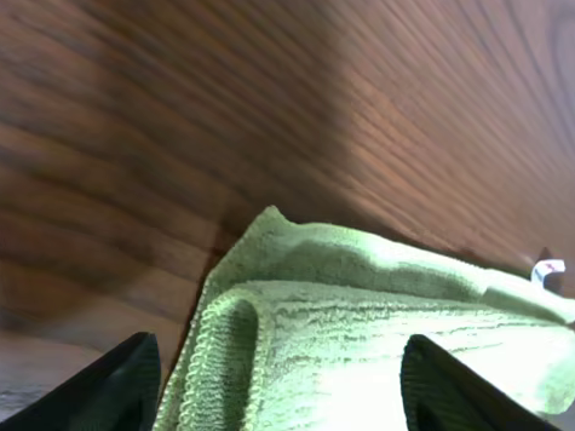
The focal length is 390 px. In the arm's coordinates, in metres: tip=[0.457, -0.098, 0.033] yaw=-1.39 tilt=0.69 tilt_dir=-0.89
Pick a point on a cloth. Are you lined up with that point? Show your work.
Cloth: at (320, 296)
Spot straight below the gripper: (224, 317)
Offset right in the picture ≈ 0.028 m
Offset up in the picture ≈ 0.004 m
Picture right, in the arm's axes = (cos(yaw), sin(yaw)) = (cos(-1.39), sin(-1.39)) = (0.180, -0.984)
Picture up, in the arm's axes = (-sin(yaw), cos(yaw)) = (0.984, 0.180)
Move = offset right * picture right + offset up * picture up = 0.028 * (0.180, -0.984) + 0.004 * (0.984, 0.180) = (0.009, -0.027) m
Target = tip + move = (0.457, -0.098) + (0.009, -0.027) = (0.466, -0.125) m
Distance to move = sqrt(0.009^2 + (-0.027)^2) = 0.028 m
Lined up (within 0.02 m)? 0.028 >= 0.02, so no
